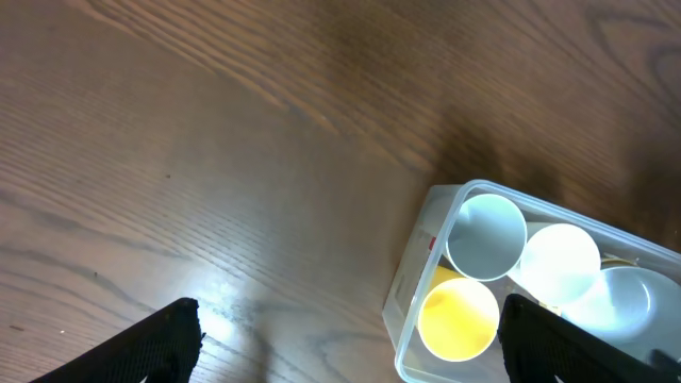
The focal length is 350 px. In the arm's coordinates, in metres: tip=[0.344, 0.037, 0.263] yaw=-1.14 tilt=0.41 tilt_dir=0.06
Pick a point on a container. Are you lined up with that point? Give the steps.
Container: pixel (410, 287)
Spot straight below the gripper: (302, 204)
Gap right in the image ~ 0.095 m
Gap up in the image ~ -0.069 m
Image right, in the arm's axes = (cos(yaw), sin(yaw)) = (cos(-1.14), sin(-1.14)) = (0.418, -0.909)
Image up, in the arm's axes = (-sin(yaw), cos(yaw)) = (0.909, 0.418)
Move = gap right * image right + gap up * image up = 0.095 * (0.418, -0.909) + (-0.069) * (0.909, 0.418) = (-0.023, -0.115) m
New position = tip + move = (0.344, 0.037) + (-0.023, -0.115) = (0.321, -0.078) m
Length of the move = sqrt((-0.023)**2 + (-0.115)**2) = 0.117 m
Lined up (within 0.02 m)? 0.117 >= 0.02, so no
